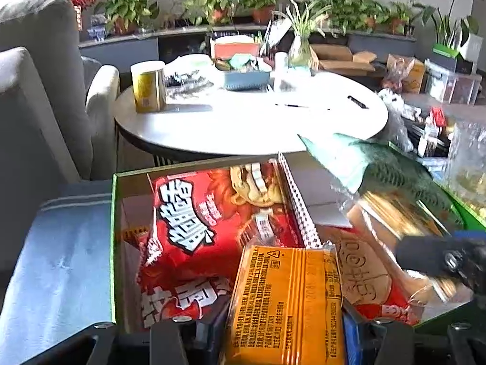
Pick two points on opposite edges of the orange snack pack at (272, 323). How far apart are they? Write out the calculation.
Real size: about 3.9 cm
Edge pixels: (229, 323), (342, 324)
Apparent size = sqrt((342 - 229)^2 + (324 - 323)^2) = 113 px
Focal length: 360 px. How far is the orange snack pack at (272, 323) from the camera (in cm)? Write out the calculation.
Distance = focal length * real size / apparent size = 360 * 3.9 / 113 = 12.4 cm
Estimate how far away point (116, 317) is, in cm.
16.9
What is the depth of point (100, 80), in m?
0.76
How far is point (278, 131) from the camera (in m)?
0.75
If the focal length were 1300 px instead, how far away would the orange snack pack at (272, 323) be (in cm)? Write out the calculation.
Distance = focal length * real size / apparent size = 1300 * 3.9 / 113 = 44.9 cm
